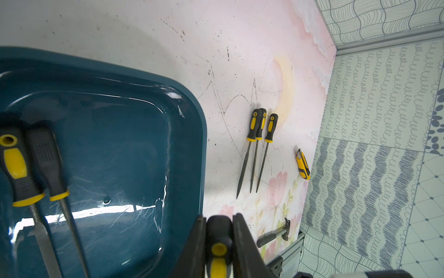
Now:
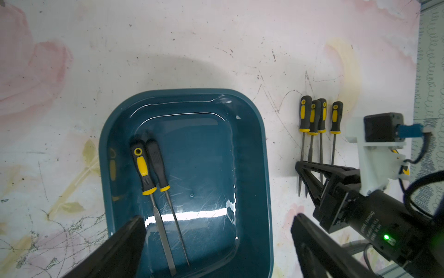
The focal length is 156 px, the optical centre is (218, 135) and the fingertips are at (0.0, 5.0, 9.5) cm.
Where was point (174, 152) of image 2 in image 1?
[83, 144]
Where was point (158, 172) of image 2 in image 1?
[47, 174]
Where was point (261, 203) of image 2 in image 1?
[192, 208]
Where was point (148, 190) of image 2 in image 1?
[26, 199]
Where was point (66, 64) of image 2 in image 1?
out of view
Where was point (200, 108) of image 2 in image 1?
[132, 92]
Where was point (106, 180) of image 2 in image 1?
out of view
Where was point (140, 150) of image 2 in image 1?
[14, 139]
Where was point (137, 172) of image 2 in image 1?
[5, 172]
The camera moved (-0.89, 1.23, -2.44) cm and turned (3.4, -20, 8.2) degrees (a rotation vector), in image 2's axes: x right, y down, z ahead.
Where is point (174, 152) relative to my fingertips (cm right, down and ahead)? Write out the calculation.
Match in image 1: (83, 144)
Lens distortion: small
Without the rotation = (83, 144) rotated by (-3.4, 20, -8.2) degrees = (160, 163)
Disparity in x = 160 − 174 = -14 px
Pixels from centre = 160 − 218 = -58 px
Depth = (focal length × move right − pixels from centre × move ahead) / disparity = (156 × (-0.89) − (-58) × (-2.44)) / (-14) = (-138.84 − 141.52) / (-14) = -280.36 / (-14) = 20.0 cm
Right of the camera ≈ -5.7 cm
Down from the camera ≈ 2.0 cm
From the fingertips = (right, down, depth) − fingertips = (-5.7, 2.0, 20.0) − (0.0, 5.0, 9.5) = (-5.7, -3.0, 10.5) cm
Is that point where the fingertips would close? no
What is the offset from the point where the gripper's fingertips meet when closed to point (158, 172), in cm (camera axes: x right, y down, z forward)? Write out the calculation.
Match in image 1: (47, 174)
Lens distortion: small
Without the rotation = (47, 174) rotated by (-3.4, 20, -8.2) degrees = (140, 189)
Disparity in x = 140 − 158 = -18 px
Pixels from centre = 140 − 218 = -78 px
Depth = (focal length × move right − pixels from centre × move ahead) / disparity = (156 × (-0.89) − (-78) × (-2.44)) / (-18) = (-138.84 − 190.32) / (-18) = -329.16 / (-18) = 18.3 cm
Right of the camera ≈ -7.1 cm
Down from the camera ≈ 4.1 cm
From the fingertips = (right, down, depth) − fingertips = (-7.1, 4.1, 18.3) − (0.0, 5.0, 9.5) = (-7.1, -0.9, 8.8) cm
Is that point where the fingertips would close? no
